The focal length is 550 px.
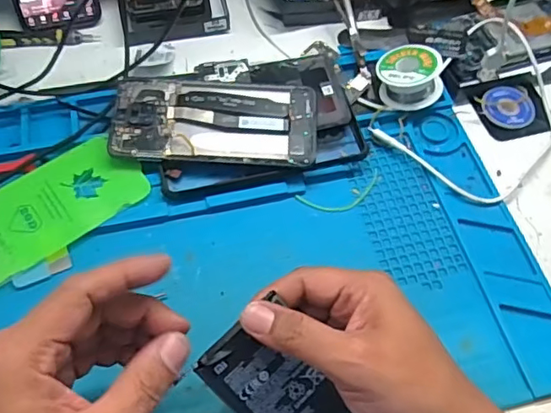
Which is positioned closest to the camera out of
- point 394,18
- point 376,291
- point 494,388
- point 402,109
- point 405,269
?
point 376,291

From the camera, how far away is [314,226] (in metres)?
0.428

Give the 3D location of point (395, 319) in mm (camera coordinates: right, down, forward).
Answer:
(65, 62, 304)

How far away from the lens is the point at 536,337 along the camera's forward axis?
39.4 centimetres

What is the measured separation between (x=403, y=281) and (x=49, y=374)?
0.254 metres

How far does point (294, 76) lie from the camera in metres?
0.472

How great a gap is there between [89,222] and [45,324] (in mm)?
161

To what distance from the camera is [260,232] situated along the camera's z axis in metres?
0.422

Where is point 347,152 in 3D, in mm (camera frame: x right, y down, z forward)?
(61, -47, 468)

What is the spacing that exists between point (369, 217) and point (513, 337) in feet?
0.435

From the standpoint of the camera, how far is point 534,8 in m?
0.555

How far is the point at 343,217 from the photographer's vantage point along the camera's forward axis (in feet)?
1.426

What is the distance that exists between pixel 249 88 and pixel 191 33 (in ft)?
0.360

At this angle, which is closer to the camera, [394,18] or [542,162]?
[542,162]

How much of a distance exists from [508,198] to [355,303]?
0.679ft

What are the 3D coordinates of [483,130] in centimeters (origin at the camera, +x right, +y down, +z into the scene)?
(18.8, -6.9, 49.6)

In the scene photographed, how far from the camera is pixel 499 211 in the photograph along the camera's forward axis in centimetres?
44.3

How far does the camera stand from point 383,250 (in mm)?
424

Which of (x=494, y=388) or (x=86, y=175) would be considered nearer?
(x=494, y=388)

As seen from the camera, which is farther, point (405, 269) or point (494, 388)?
point (405, 269)

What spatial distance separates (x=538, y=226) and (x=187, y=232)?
280 mm

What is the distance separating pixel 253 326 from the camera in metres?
0.315

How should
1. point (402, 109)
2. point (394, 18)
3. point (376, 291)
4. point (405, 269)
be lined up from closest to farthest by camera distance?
point (376, 291)
point (405, 269)
point (402, 109)
point (394, 18)
